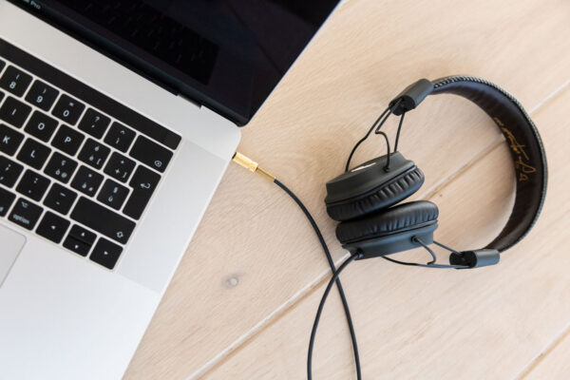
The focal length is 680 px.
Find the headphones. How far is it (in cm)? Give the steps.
Position in the image: (403, 179)
Edge pixels: (336, 230), (538, 133)
Size in pixels = √((538 − 336)² + (230 − 133)²) = 224 px
Physical size ≈ 14.9 cm
Distance from the camera = focal length × physical size / size in pixels = 680 × 14.9 / 224 = 45.2 cm
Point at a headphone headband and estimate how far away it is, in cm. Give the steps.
Position in the image: (513, 137)
Edge pixels: (450, 76), (540, 211)
Size in pixels = √((540 − 450)² + (211 − 76)²) = 162 px
Physical size ≈ 12.0 cm
Distance from the camera = focal length × physical size / size in pixels = 680 × 12.0 / 162 = 50.4 cm
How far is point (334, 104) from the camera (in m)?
0.490
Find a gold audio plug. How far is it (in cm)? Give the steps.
Position in the image: (252, 166)
Edge pixels: (234, 155), (275, 180)
Size in pixels = √((275 − 234)² + (180 − 155)²) = 48 px
Physical size ≈ 3.2 cm
Distance from the camera = focal length × physical size / size in pixels = 680 × 3.2 / 48 = 45.3 cm
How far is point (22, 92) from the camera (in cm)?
39.5
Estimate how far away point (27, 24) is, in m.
0.405
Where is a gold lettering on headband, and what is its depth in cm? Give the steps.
Position in the image: (520, 153)
Edge pixels: (498, 118), (528, 180)
Size in pixels = √((528 − 498)² + (180 − 118)²) = 69 px
Physical size ≈ 5.2 cm
Distance from the camera = focal length × physical size / size in pixels = 680 × 5.2 / 69 = 51.2 cm
